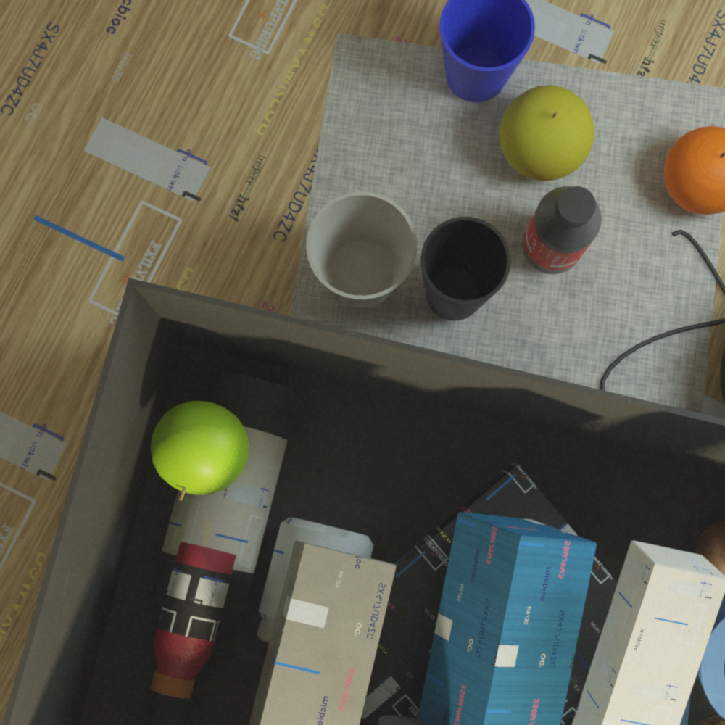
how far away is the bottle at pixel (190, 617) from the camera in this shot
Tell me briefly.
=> Estimated at 830 millimeters.
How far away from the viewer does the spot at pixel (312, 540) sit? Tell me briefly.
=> It's about 882 millimeters away.
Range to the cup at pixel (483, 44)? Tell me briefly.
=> I'd estimate 1024 millimeters.
